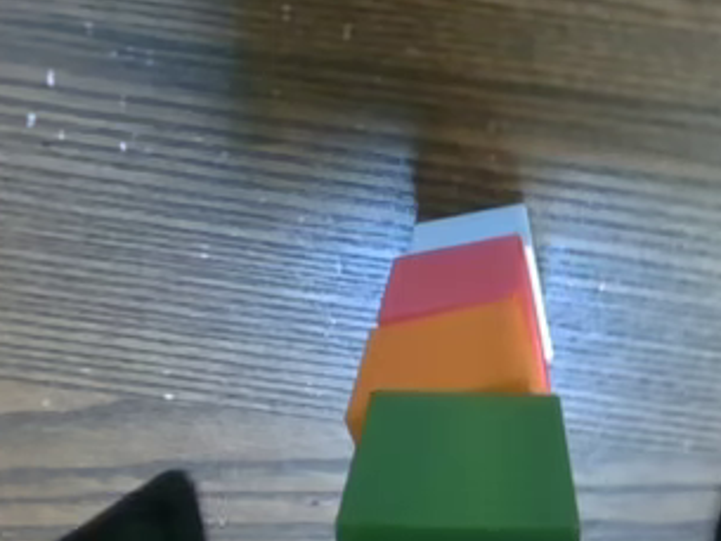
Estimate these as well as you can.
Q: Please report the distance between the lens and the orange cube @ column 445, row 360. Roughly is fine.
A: From the viewpoint of this photo, the orange cube @ column 445, row 360 is 11 centimetres away.
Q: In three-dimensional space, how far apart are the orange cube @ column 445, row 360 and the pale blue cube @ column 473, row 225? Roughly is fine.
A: The orange cube @ column 445, row 360 and the pale blue cube @ column 473, row 225 are 6 centimetres apart.
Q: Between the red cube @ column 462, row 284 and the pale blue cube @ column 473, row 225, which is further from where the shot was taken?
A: Of the pale blue cube @ column 473, row 225 and the red cube @ column 462, row 284, the camera is farther from the pale blue cube.
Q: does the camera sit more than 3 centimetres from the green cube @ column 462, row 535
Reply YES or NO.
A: YES.
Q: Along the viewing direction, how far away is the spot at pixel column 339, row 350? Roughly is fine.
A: The depth of the spot at pixel column 339, row 350 is 19 centimetres.
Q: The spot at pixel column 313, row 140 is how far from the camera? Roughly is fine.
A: By my estimate, the spot at pixel column 313, row 140 is 17 centimetres from the camera.
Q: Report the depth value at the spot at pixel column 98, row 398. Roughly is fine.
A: The spot at pixel column 98, row 398 is at a depth of 21 centimetres.
